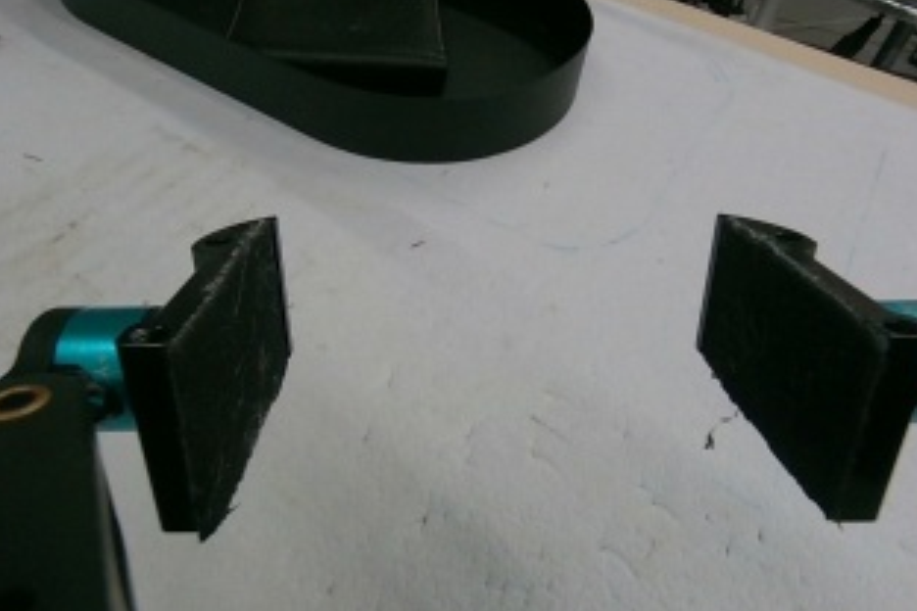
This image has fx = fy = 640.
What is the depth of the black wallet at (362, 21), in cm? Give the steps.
Actual size ≈ 9.5 cm
Edges: (236, 7), (441, 30)
Size in the image = √((441 − 236)² + (30 − 7)²) = 206 px
Distance from the camera = focal length × actual size ÷ size in the image = 640 × 9.5 ÷ 206 = 29.5 cm
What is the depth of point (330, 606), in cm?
14.6
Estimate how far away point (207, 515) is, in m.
0.08
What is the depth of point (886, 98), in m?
0.32
